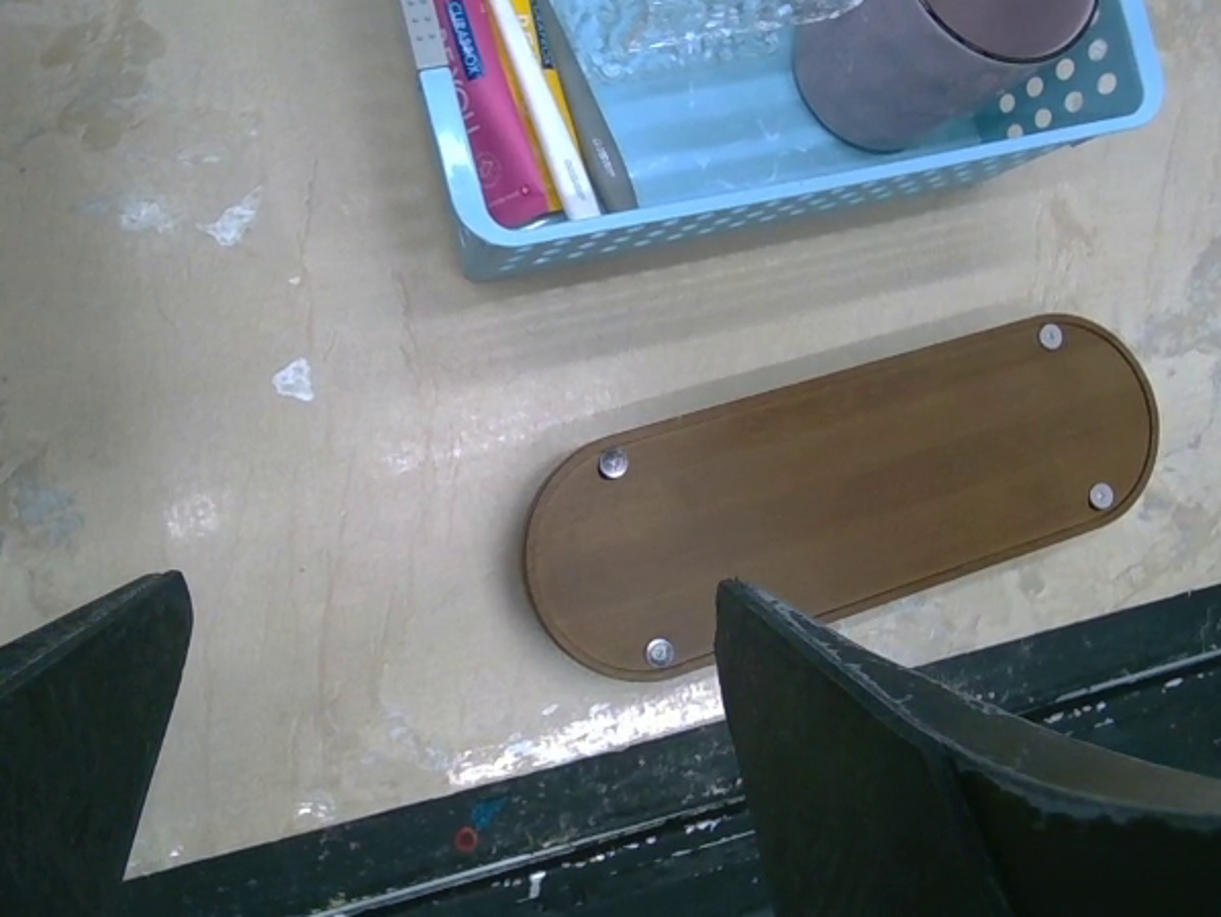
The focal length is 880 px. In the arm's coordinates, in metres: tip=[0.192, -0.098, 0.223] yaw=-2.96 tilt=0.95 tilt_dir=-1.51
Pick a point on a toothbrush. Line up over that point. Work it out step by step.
Toothbrush: at (562, 158)
Spot straight below the gripper: (386, 557)
Error right in the image ≈ 0.069 m
Error up in the image ≈ 0.166 m
Image right, in the arm's axes = (cos(yaw), sin(yaw)) = (cos(-2.96), sin(-2.96)) = (-0.984, -0.181)
Image up, in the arm's axes = (-sin(yaw), cos(yaw)) = (0.181, -0.984)
Move = error right × image right + error up × image up = 0.069 × (-0.984, -0.181) + 0.166 × (0.181, -0.984) = (-0.038, -0.176) m
Target = tip + move = (0.192, -0.098) + (-0.038, -0.176) = (0.154, -0.274) m
Distance to move = √((-0.038)² + (-0.176)²) = 0.180 m
Lined up to begin with (within 0.02 m)? 0.180 ≥ 0.02, so no
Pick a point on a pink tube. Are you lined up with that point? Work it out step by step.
Pink tube: at (509, 166)
Spot straight below the gripper: (386, 557)
Error right in the image ≈ 0.043 m
Error up in the image ≈ 0.154 m
Image right, in the arm's axes = (cos(yaw), sin(yaw)) = (cos(-2.96), sin(-2.96)) = (-0.984, -0.181)
Image up, in the arm's axes = (-sin(yaw), cos(yaw)) = (0.181, -0.984)
Move = error right × image right + error up × image up = 0.043 × (-0.984, -0.181) + 0.154 × (0.181, -0.984) = (-0.014, -0.159) m
Target = tip + move = (0.192, -0.098) + (-0.014, -0.159) = (0.178, -0.257) m
Distance to move = √((-0.014)² + (-0.159)²) = 0.160 m
Lined up (within 0.02 m)? 0.160 ≥ 0.02, so no
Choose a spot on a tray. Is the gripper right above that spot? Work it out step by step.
Tray: at (1091, 97)
Spot straight below the gripper: (386, 557)
Error right in the image ≈ 0.291 m
Error up in the image ≈ 0.197 m
Image right, in the arm's axes = (cos(yaw), sin(yaw)) = (cos(-2.96), sin(-2.96)) = (-0.984, -0.181)
Image up, in the arm's axes = (-sin(yaw), cos(yaw)) = (0.181, -0.984)
Move = error right × image right + error up × image up = 0.291 × (-0.984, -0.181) + 0.197 × (0.181, -0.984) = (-0.251, -0.247) m
Target = tip + move = (0.192, -0.098) + (-0.251, -0.247) = (-0.059, -0.345) m
Distance to move = √((-0.251)² + (-0.247)²) = 0.352 m
Lined up (within 0.02 m)? 0.352 ≥ 0.02, so no
